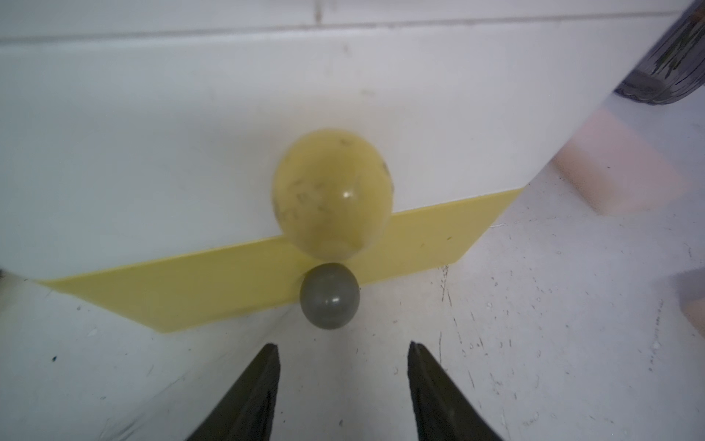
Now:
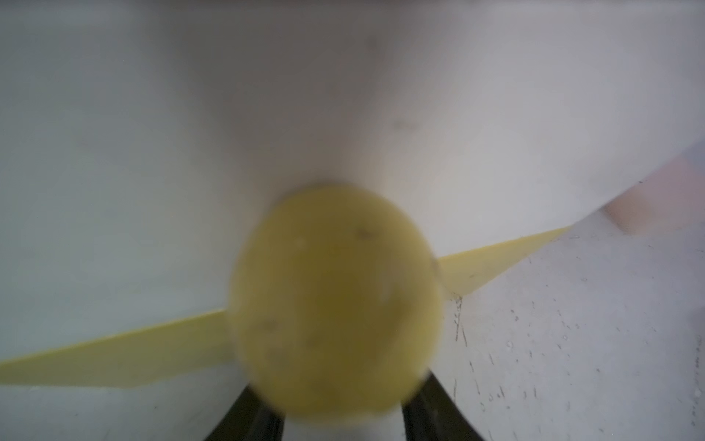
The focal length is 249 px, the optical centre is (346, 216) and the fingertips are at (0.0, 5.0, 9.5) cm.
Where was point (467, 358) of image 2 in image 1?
[451, 315]
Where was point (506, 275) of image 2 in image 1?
[486, 246]
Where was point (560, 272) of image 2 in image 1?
[536, 246]
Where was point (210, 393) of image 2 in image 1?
[234, 339]
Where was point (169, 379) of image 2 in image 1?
[199, 328]
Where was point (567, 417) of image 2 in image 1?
[537, 362]
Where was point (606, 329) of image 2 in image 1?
[576, 293]
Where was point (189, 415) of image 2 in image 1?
[217, 356]
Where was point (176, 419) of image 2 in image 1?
[206, 359]
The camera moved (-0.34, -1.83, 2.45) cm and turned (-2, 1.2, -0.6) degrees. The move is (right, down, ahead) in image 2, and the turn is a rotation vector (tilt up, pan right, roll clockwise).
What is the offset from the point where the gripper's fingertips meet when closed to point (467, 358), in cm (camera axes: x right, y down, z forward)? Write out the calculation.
Match in image 1: (451, 315)
Lens distortion: small
Corrected for the turn = (451, 315) rotated by (2, -1.2, 0.6) degrees = (443, 305)
Shift in y = 305 - 358 = -53 px
Pixels from centre = 305 - 216 = 89 px
Depth = (focal length * move down - pixels from centre * move ahead) / shift = (249 * (-1.83) - 89 * 2.45) / (-53) = (-455.67 - 218.05) / (-53) = -673.72 / (-53) = 12.7 cm
Right of the camera ~ 6.2 cm
Down from the camera ~ 6.8 cm
Offset = (right, down, depth) - fingertips = (6.2, 6.8, 12.7) - (0.0, 5.0, 9.5) = (6.2, 1.8, 3.2) cm
Would the fingertips close on that exact spot? no
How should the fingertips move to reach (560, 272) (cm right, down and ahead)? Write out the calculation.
Match in image 1: (536, 246)
Lens distortion: small
Corrected for the turn = (536, 246) rotated by (2, -1.2, 0.6) degrees = (527, 239)
Shift in x = 527 - 560 = -33 px
Pixels from centre = 527 - 346 = 181 px
Depth = (focal length * move right - pixels from centre * move ahead) / shift = (249 * (-0.34) - 181 * 2.45) / (-33) = (-84.66 - 443.45) / (-33) = -528.11 / (-33) = 16.0 cm
Right of the camera ~ 13.8 cm
Down from the camera ~ 3.4 cm
Offset = (right, down, depth) - fingertips = (13.8, 3.4, 16.0) - (0.0, 5.0, 9.5) = (13.8, -1.6, 6.5) cm
Would the fingertips close on that exact spot? no
